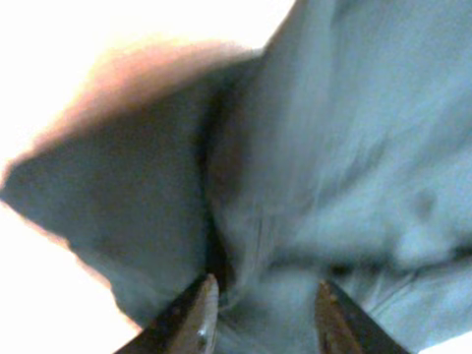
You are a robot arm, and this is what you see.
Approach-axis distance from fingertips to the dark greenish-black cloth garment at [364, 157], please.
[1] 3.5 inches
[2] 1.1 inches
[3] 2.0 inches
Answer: 1
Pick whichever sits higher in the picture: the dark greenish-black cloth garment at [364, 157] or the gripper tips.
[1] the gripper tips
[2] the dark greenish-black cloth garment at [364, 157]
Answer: 2
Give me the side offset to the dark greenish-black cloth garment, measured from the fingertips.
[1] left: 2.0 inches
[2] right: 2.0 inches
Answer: 2
